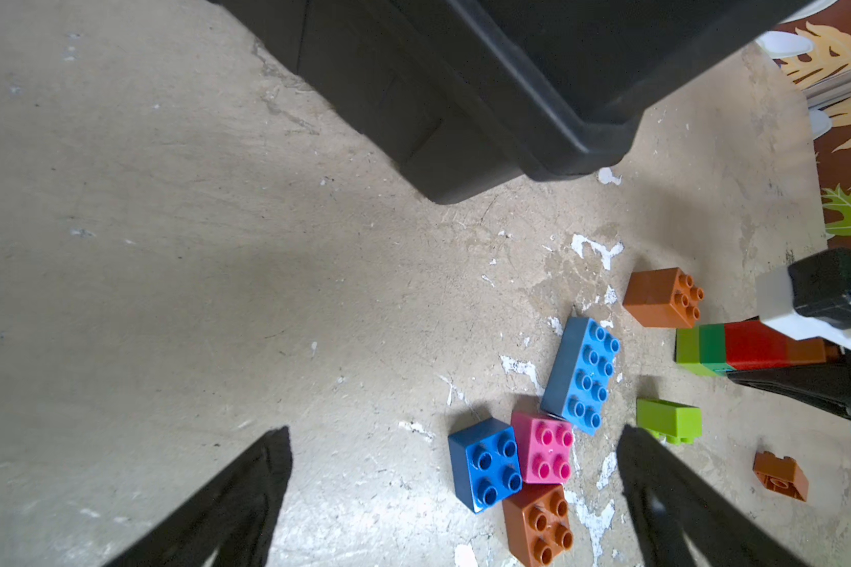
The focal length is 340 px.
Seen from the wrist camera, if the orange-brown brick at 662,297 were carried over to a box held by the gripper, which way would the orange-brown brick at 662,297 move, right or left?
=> left
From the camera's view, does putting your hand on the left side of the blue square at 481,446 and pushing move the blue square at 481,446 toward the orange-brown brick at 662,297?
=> yes
